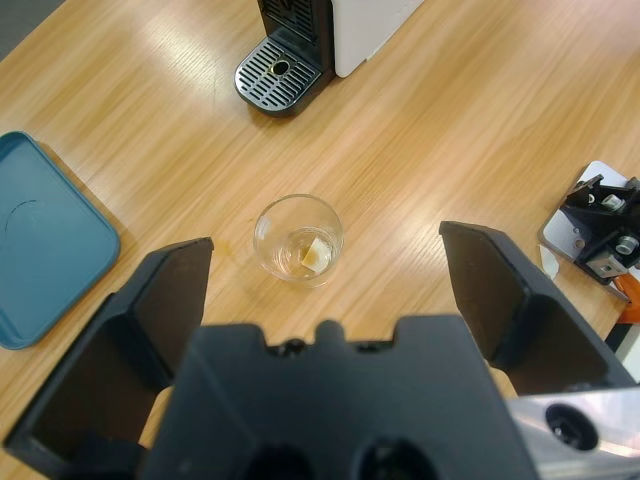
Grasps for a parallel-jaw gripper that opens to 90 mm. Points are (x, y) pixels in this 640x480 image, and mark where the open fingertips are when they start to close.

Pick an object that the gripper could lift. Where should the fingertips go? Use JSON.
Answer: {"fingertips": [[290, 192], [294, 228]]}

